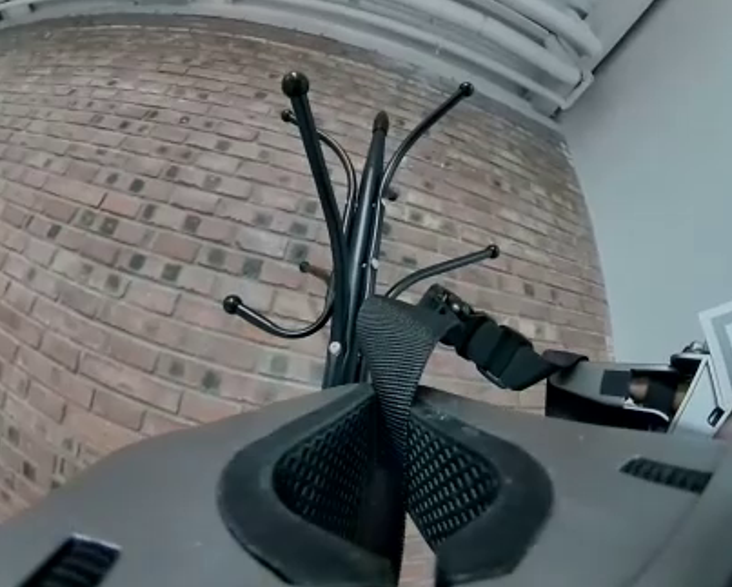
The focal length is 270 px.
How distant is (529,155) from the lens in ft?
3.017

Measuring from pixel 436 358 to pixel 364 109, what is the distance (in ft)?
2.507

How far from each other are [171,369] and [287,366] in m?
0.223

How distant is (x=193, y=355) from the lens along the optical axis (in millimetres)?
476

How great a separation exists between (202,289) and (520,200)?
958 millimetres

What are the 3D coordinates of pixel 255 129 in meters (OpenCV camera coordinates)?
(-0.307, -0.437, 0.634)

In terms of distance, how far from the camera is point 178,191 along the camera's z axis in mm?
541

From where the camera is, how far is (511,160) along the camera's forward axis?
87.2cm

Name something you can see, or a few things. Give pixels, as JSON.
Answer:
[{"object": "upturned hook", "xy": [491, 253]}]

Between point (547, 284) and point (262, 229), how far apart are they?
0.809 m

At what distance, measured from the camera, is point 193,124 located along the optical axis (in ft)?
1.937

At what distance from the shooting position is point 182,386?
1.500 feet

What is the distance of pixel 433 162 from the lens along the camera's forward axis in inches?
29.84

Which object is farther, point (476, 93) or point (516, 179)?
point (476, 93)

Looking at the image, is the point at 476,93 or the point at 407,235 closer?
the point at 407,235

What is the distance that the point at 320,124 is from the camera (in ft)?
2.268

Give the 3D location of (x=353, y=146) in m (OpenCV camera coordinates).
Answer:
(-0.038, -0.412, 0.697)

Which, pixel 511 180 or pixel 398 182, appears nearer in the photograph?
pixel 398 182
